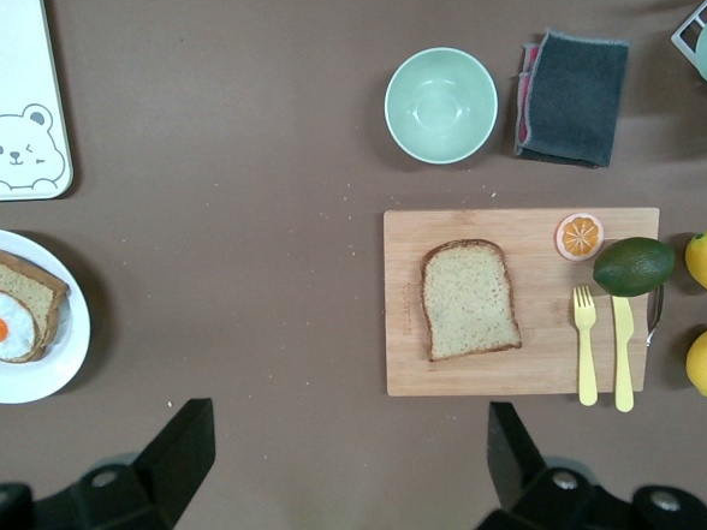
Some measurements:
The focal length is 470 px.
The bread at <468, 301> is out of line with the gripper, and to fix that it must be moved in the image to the left.
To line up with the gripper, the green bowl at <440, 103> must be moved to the left in this image.
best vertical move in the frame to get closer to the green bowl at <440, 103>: up
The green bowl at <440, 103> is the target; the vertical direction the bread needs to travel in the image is up.
